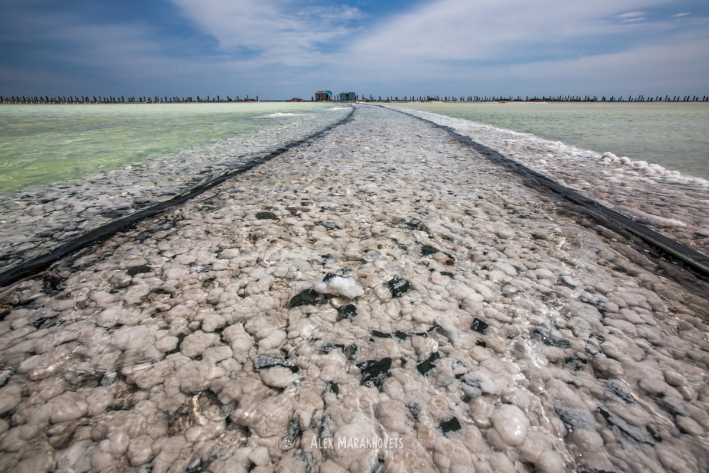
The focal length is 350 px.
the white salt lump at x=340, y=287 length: 15 cm.
